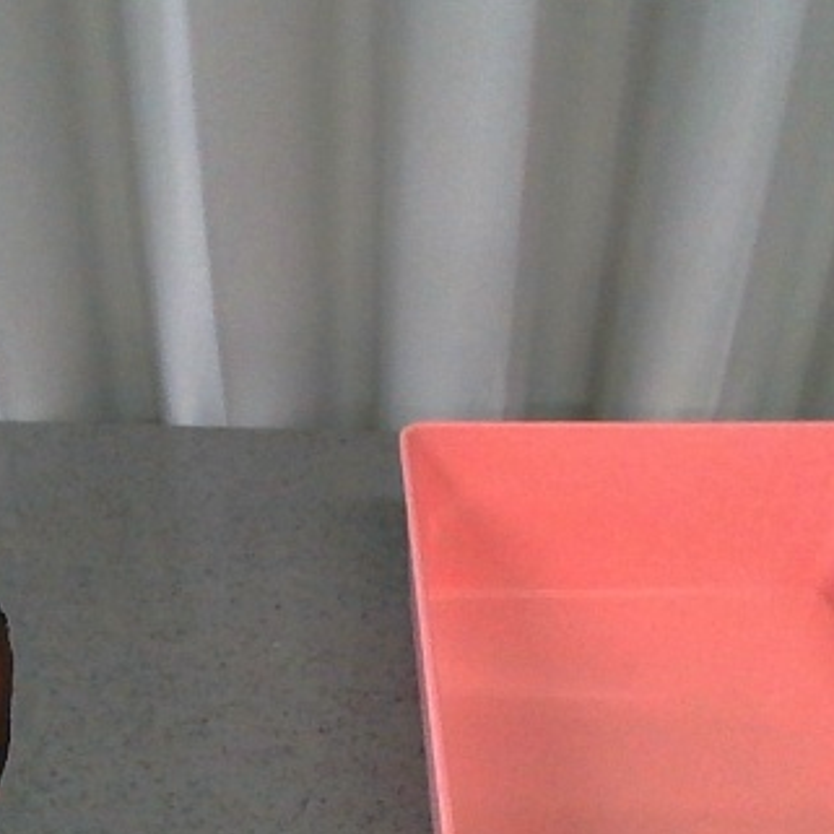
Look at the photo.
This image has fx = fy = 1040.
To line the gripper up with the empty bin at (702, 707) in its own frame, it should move 16.2 centimetres right and 29.6 centimetres down.
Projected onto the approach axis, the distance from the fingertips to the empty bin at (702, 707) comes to 27.3 centimetres.
